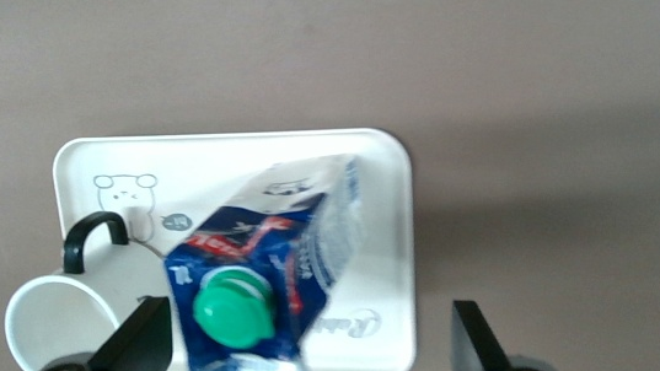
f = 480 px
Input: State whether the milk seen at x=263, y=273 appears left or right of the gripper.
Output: left
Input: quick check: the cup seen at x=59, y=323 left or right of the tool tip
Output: left
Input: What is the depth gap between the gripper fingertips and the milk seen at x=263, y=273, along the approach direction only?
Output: 1.3cm
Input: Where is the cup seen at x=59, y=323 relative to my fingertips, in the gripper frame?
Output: left: 23.1cm, down: 12.3cm and forward: 22.5cm
